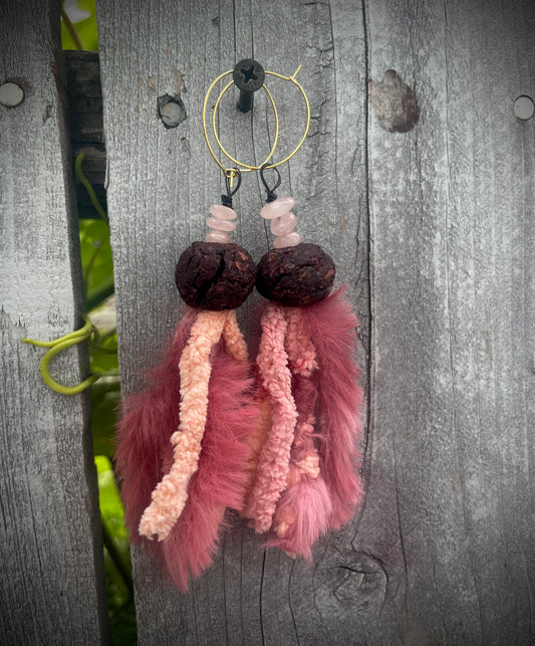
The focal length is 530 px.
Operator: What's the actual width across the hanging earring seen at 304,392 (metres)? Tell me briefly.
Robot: Around 0.026 meters, I'd say.
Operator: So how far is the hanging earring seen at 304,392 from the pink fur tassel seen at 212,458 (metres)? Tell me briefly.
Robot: Approximately 0.030 meters.
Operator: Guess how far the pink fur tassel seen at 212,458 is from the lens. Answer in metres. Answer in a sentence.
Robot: It's 0.130 meters away.
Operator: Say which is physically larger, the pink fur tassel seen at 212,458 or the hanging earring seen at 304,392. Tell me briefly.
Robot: The hanging earring, I'd say.
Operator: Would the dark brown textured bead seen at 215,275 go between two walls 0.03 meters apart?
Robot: yes
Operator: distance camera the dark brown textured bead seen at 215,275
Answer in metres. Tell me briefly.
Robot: Looks like 0.126 meters.
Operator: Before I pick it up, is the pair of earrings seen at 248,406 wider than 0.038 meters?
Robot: yes
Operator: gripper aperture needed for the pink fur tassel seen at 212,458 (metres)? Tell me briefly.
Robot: 0.033 meters, roughly.
